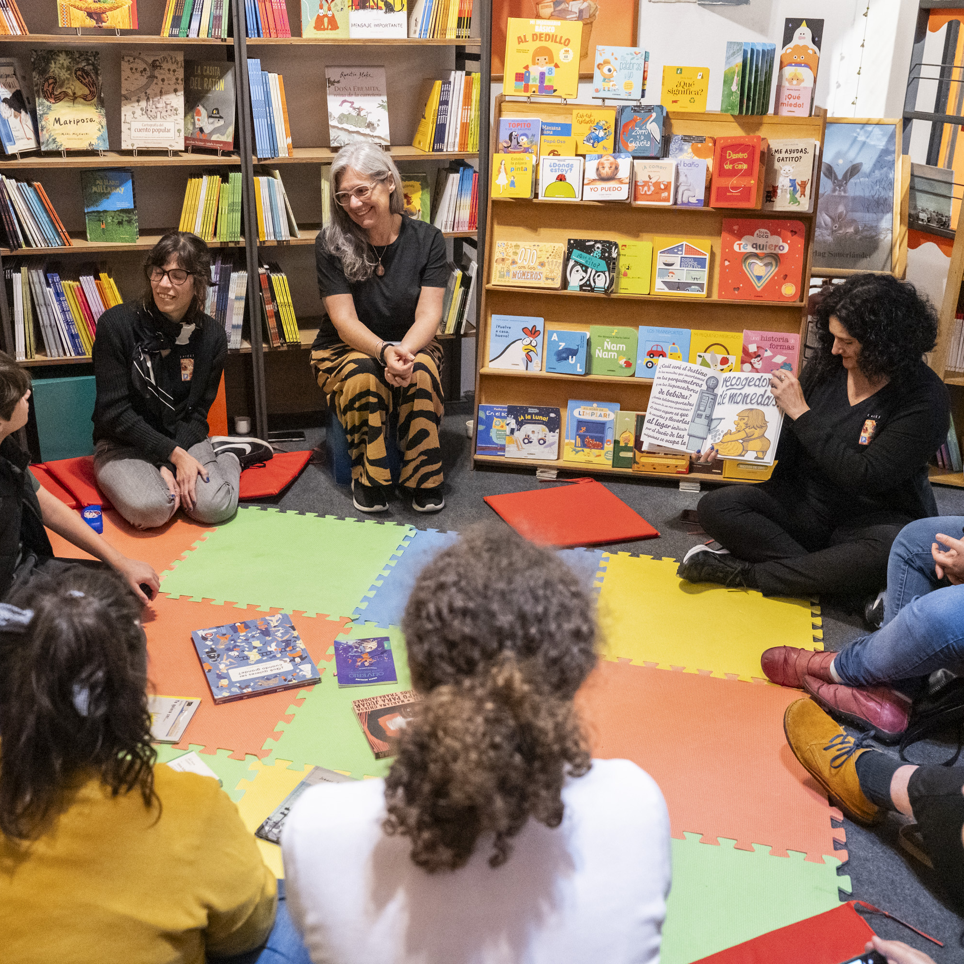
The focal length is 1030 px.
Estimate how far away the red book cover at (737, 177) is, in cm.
371.7
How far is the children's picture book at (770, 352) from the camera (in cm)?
389.8
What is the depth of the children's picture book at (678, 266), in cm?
388.5
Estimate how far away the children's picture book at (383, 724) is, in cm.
261.7
